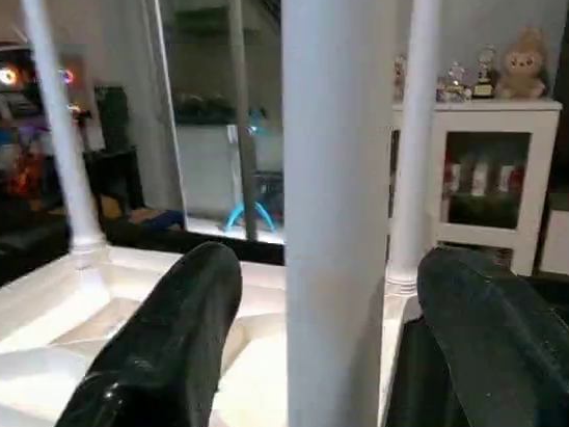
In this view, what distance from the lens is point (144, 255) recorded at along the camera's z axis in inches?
23.13

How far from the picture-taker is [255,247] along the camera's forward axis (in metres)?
0.62

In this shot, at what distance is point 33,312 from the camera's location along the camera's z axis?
0.46 meters

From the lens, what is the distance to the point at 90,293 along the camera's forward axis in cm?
50.4

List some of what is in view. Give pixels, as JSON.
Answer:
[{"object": "white cabinet", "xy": [488, 175]}]

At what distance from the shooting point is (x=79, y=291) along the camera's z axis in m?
0.51

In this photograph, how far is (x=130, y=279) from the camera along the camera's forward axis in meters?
0.53

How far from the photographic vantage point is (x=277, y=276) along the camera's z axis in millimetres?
498

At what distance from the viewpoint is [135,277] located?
53.2 cm
